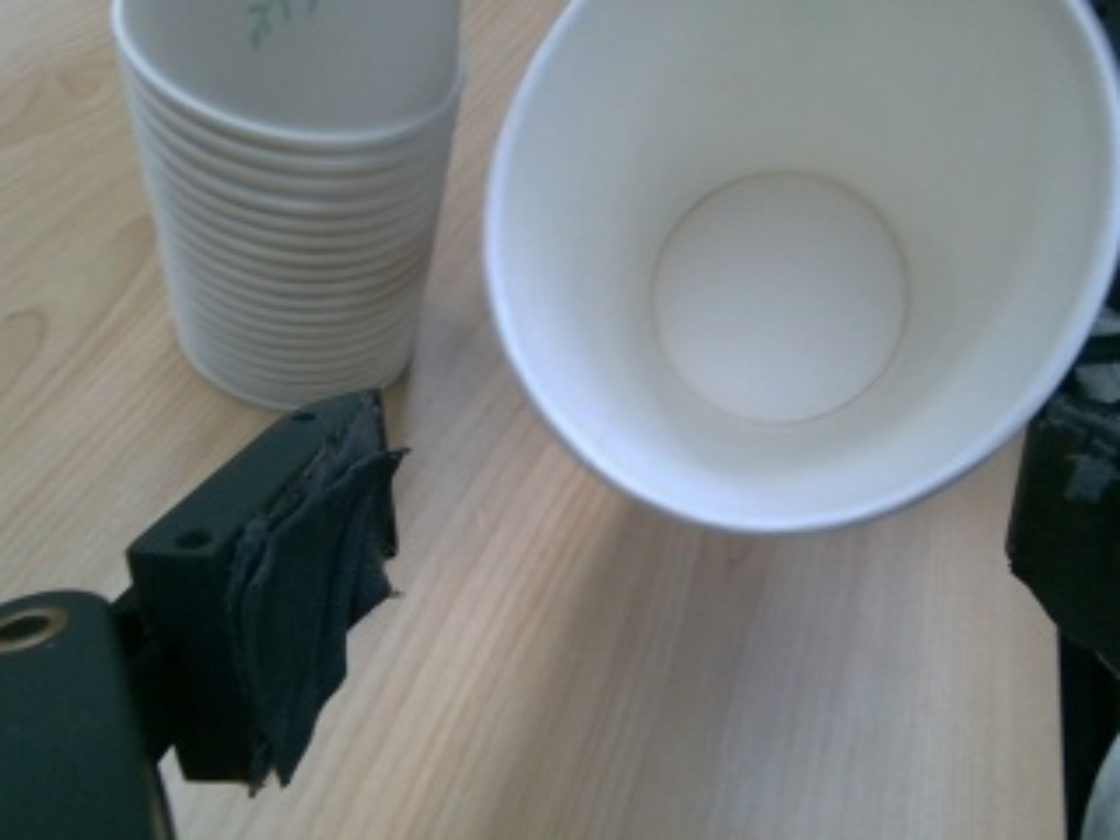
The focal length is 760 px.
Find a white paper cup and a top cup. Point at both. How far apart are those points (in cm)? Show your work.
White paper cup: at (810, 201), depth ≈ 13.9 cm
Top cup: at (302, 71), depth ≈ 14.4 cm
Gap in the image plane ≈ 9.9 cm
Depth gap = 14.4 - 13.9 = 0.5 cm
Straight-line distance = sqrt(gap in the image plane^2 + depth gap^2) = sqrt(9.9^2 + 0.5^2) = 9.9 cm
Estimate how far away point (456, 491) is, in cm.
23.2
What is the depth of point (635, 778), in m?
0.202
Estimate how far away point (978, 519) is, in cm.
29.7
